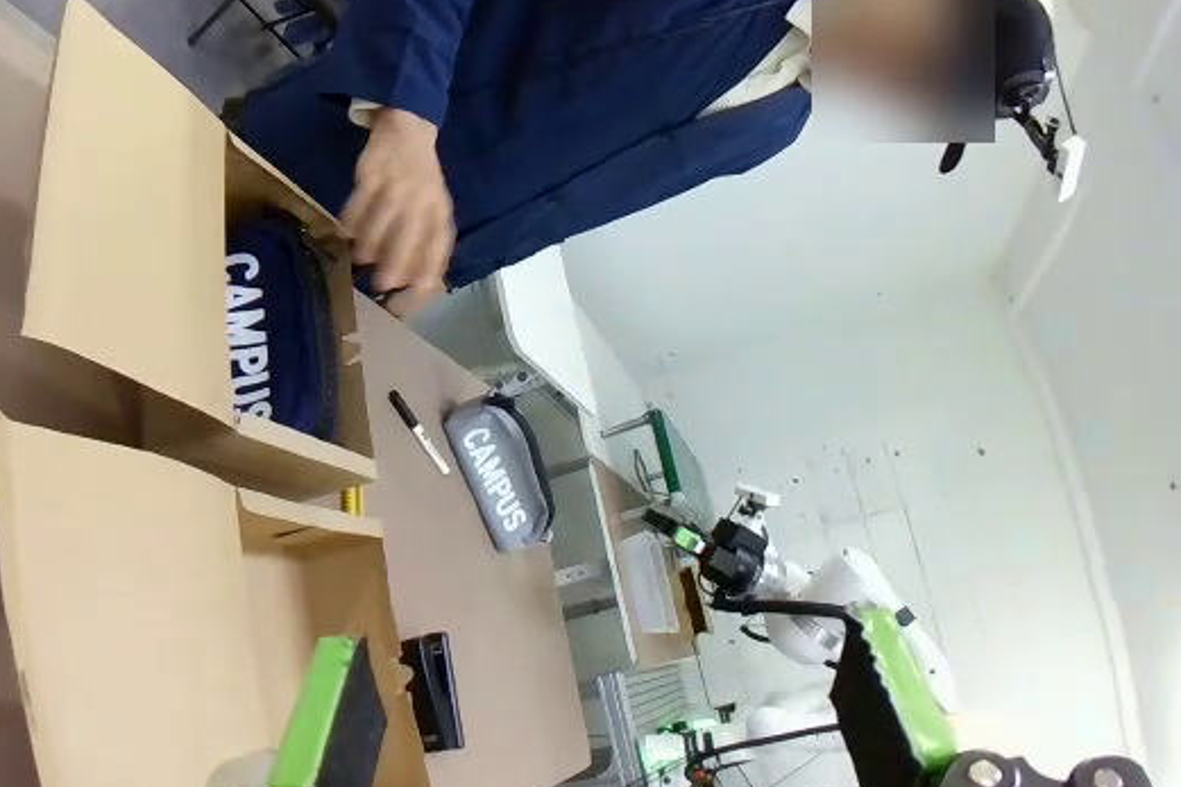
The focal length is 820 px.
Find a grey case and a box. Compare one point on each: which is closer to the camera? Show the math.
Grey case: at (495, 447), depth ≈ 107.4 cm
Box: at (148, 180), depth ≈ 43.8 cm
Depths: 43.8 < 107.4
Answer: box
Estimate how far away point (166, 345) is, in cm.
42.6
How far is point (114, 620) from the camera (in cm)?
32.0
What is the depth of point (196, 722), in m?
0.353
